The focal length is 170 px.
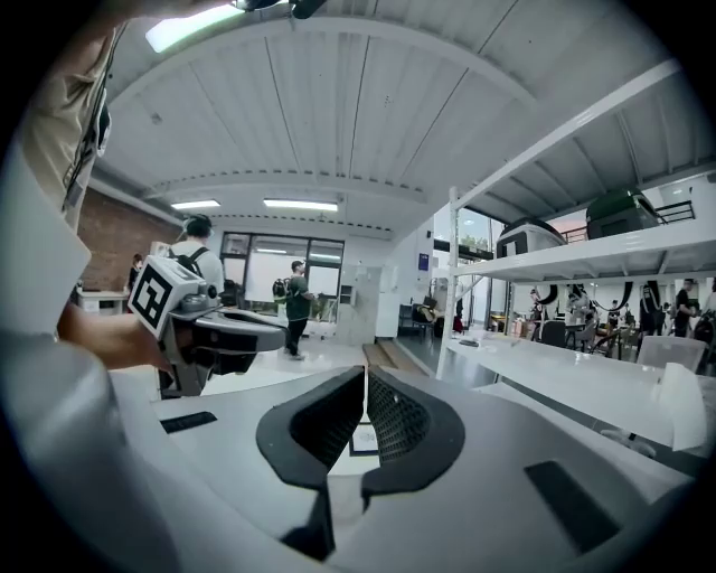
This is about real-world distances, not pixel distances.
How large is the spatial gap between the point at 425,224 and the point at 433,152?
3136 millimetres

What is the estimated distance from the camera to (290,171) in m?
2.174

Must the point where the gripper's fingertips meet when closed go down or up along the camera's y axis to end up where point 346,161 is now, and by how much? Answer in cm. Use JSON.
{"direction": "up", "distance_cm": 170.7}

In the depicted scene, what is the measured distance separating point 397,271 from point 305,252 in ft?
8.243

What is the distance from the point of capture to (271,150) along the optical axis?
169.9cm

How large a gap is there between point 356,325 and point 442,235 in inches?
147.99

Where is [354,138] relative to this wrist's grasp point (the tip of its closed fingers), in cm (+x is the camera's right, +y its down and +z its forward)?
(-12.2, -171.1, 144.2)

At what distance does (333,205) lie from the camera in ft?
8.172

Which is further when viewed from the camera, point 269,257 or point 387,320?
point 269,257

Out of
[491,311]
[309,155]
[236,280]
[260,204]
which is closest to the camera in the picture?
[309,155]

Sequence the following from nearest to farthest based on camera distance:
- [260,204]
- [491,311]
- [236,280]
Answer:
[260,204] < [236,280] < [491,311]

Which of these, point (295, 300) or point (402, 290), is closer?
point (295, 300)

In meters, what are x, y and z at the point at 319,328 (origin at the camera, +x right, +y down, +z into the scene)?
(-1.133, 1.049, 4.019)

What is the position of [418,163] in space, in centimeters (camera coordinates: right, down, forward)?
(68.4, -156.3, 184.9)

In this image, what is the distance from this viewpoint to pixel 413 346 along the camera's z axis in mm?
3342

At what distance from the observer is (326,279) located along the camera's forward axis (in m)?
4.441

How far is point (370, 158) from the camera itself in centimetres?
186.6

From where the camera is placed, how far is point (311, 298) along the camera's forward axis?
279.0 centimetres

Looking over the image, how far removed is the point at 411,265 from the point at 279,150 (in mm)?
3825

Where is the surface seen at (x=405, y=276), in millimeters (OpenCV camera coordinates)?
(1063, -234, 4432)

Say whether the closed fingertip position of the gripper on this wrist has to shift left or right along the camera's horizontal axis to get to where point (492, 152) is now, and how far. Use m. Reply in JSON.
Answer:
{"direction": "right", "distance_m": 1.255}

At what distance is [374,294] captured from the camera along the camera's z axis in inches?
153.73

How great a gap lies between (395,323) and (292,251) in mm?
3319

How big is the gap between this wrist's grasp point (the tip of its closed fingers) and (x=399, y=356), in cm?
307.4

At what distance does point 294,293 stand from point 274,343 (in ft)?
9.047

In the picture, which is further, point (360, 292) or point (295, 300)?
point (360, 292)

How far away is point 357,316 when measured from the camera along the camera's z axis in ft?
12.544
